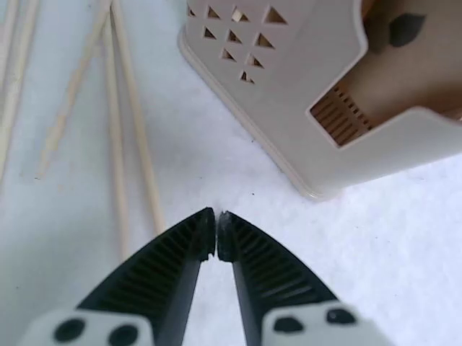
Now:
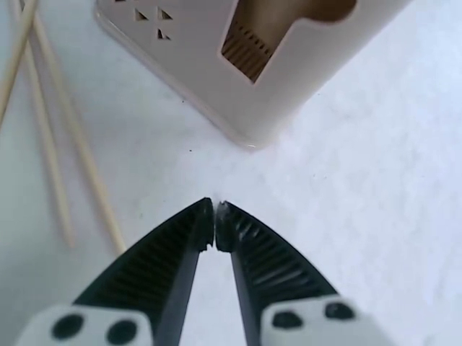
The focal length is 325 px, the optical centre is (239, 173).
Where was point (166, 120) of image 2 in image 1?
[233, 157]
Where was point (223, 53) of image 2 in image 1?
[311, 110]
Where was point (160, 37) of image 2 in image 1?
[244, 79]
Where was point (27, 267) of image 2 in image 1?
[80, 294]
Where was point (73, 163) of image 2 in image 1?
[138, 192]
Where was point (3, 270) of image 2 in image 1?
[58, 294]
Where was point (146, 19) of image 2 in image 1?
[233, 59]
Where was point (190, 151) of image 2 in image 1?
[253, 194]
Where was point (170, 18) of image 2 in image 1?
[261, 66]
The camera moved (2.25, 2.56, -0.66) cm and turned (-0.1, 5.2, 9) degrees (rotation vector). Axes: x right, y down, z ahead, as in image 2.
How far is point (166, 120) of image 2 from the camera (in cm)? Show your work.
Same point in image 1: (233, 157)
Lens distortion: small
Corrected for the turn = (233, 157) rotated by (0.1, -5.2, -9) degrees = (201, 160)
Parallax in y = 160 - 120 = 40 px
Pixels from centre = 160 - 173 = -13 px
Depth = (focal length × move down - pixels from centre × move ahead) / parallax = (325 × 2.56 - (-13) × (-0.66)) / 40 = (832 - 8.58) / 40 = 823.42 / 40 = 20.6 cm
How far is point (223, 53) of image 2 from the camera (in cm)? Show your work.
Same point in image 1: (311, 110)
Lens distortion: small
Corrected for the turn = (311, 110) rotated by (0.1, -5.2, -9) degrees = (270, 102)
Parallax in y = 102 - 53 = 49 px
Pixels from centre = 102 - 173 = -71 px
Depth = (focal length × move down - pixels from centre × move ahead) / parallax = (325 × 2.56 - (-71) × (-0.66)) / 49 = (832 - 46.86) / 49 = 785.14 / 49 = 16.0 cm
